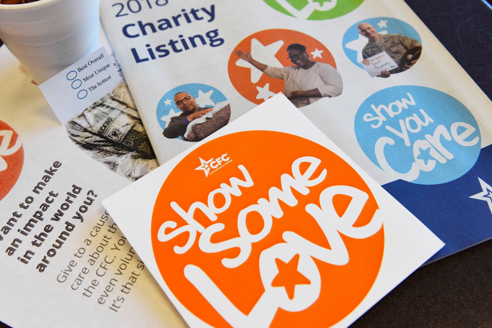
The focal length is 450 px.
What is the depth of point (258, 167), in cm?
28.5
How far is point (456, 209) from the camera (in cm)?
27.7
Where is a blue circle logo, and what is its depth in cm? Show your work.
Pixel: (418, 134)
Edges: (356, 116), (479, 152)
Span in the image = √((479 - 356)² + (152 - 116)²) = 128 px
True span ≈ 8.7 cm
Distance = focal length × true span / span in the image = 450 × 8.7 / 128 = 30.6 cm
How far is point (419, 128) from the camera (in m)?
0.31
